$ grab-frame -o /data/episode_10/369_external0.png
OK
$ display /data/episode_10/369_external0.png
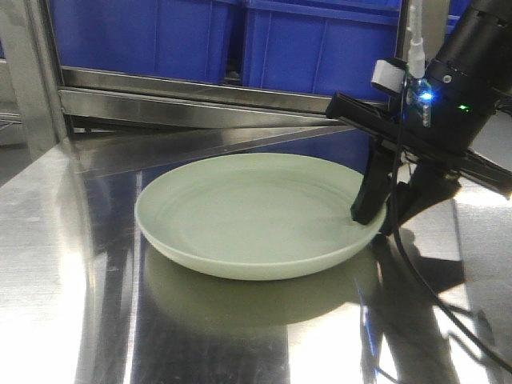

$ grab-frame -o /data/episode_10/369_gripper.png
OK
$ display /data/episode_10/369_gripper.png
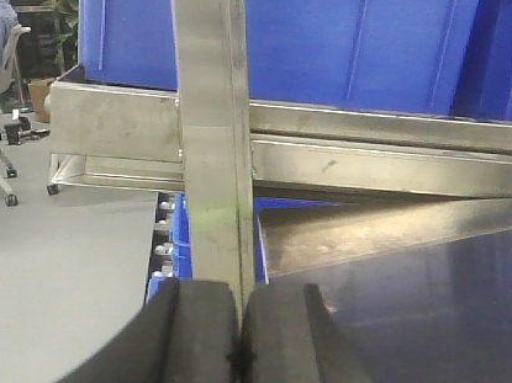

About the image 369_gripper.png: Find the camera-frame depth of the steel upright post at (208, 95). Looks like 0.541 metres.
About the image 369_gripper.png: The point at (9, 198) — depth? I'd say 2.864 metres.
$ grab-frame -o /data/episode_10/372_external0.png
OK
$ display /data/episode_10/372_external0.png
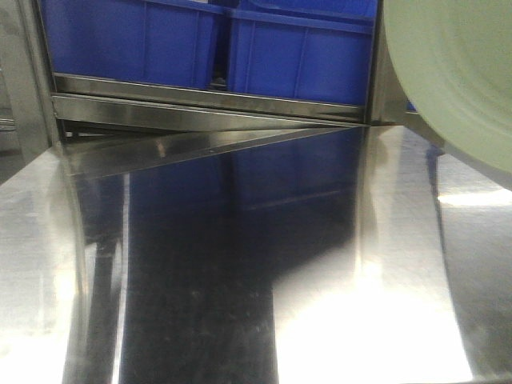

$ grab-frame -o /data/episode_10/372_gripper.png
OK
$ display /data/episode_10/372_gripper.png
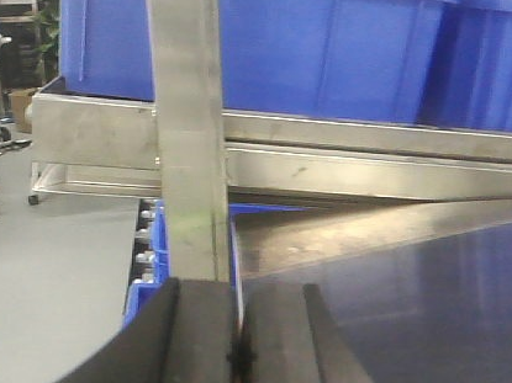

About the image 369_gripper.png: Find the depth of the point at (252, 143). About 0.575 metres.
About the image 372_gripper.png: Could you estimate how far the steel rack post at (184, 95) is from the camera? That's 0.565 metres.
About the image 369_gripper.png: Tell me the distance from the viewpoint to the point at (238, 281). 0.606 metres, roughly.
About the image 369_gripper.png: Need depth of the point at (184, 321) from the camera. Roughly 0.099 metres.
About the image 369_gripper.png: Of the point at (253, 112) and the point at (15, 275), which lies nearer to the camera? It's the point at (253, 112).
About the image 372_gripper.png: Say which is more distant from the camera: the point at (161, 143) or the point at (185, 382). The point at (161, 143) is further away.
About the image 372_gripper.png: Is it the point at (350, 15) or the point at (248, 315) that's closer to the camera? The point at (248, 315) is nearer the lens.
